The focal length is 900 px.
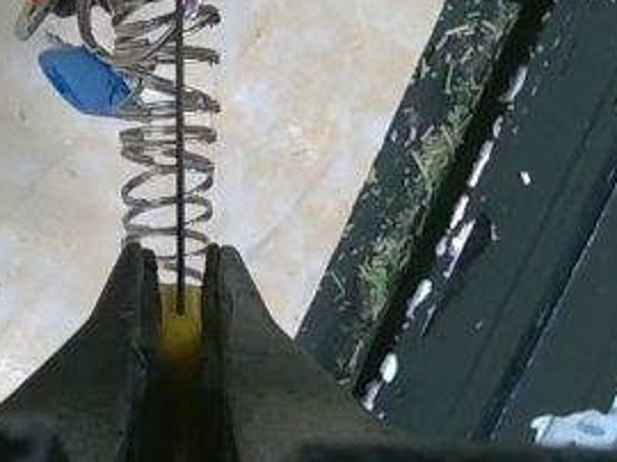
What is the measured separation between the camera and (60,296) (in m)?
0.318

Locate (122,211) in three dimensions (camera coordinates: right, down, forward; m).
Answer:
(-0.067, -0.007, 0.316)

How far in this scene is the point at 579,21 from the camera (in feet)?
1.180

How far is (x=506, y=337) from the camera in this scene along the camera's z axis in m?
0.396

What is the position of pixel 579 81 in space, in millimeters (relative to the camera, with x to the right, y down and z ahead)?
(106, -60, 368)

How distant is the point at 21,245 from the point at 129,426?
244 millimetres

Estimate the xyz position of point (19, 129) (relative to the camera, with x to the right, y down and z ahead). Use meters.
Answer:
(-0.098, -0.034, 0.293)

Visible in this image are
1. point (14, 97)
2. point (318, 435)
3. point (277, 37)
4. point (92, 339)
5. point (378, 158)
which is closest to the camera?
point (318, 435)

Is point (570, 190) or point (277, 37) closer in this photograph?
point (277, 37)

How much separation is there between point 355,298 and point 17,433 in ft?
1.147

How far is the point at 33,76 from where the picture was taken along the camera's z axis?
0.288 metres

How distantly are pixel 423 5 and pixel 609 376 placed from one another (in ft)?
0.623

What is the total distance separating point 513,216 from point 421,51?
3.22 inches

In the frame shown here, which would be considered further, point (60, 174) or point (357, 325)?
point (357, 325)

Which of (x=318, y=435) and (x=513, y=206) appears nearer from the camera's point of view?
(x=318, y=435)

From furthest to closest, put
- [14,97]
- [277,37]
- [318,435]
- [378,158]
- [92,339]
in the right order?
1. [378,158]
2. [277,37]
3. [14,97]
4. [92,339]
5. [318,435]

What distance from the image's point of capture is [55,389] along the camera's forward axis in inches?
3.41

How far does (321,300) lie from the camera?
379 millimetres

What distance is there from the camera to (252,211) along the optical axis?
1.100 feet

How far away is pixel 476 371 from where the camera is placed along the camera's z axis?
1.299ft

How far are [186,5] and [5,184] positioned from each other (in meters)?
0.156

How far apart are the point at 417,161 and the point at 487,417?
11.7cm

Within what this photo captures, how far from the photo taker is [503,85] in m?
0.363
